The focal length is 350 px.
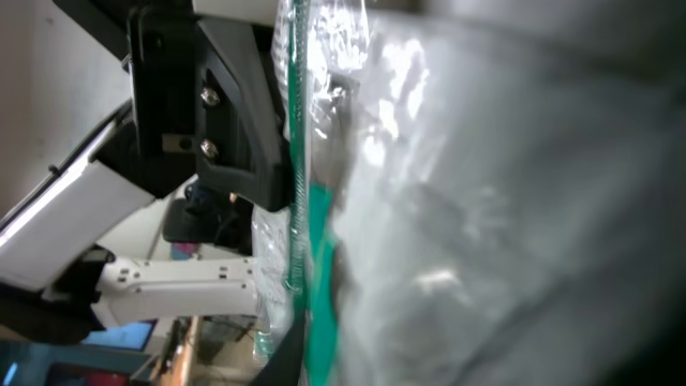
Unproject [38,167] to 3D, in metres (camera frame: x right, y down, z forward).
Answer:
(-2.063, -0.165, 2.353)

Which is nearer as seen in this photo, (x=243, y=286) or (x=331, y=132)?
(x=331, y=132)

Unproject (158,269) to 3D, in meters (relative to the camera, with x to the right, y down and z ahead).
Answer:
(-0.197, 0.084, 0.375)

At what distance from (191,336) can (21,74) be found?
82.43 inches

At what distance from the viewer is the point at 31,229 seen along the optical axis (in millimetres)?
279

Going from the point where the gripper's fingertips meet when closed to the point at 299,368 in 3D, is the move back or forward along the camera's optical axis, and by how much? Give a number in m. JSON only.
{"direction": "back", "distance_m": 0.034}

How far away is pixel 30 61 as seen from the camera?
2.175 meters

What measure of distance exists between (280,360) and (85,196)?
273 millimetres

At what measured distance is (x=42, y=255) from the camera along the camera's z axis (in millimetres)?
298

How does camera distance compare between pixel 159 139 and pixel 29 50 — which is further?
pixel 29 50

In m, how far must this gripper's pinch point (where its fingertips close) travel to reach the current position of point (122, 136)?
0.211

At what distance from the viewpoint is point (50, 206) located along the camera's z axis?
0.266 meters

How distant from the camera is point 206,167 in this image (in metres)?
0.136

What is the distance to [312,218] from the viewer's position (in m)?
0.084

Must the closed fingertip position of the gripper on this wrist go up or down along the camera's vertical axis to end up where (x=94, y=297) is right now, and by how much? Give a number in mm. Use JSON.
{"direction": "down", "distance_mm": 71}

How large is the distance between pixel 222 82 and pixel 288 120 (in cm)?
3.7

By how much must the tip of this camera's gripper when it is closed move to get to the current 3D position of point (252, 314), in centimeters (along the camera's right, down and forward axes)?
(-9.8, 10.3, 29.4)

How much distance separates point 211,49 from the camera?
114mm

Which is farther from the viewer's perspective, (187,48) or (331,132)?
(187,48)

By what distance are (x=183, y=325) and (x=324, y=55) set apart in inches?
65.59

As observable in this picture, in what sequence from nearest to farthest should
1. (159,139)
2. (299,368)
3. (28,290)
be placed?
(299,368)
(159,139)
(28,290)

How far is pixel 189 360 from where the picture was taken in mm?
1312

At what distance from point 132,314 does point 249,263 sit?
130 millimetres

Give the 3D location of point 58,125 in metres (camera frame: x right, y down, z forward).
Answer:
(-1.889, -0.442, 2.310)

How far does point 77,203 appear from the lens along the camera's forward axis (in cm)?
26.7

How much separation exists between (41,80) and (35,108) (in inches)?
7.44

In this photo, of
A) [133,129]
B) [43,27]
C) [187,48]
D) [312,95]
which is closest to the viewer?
[312,95]
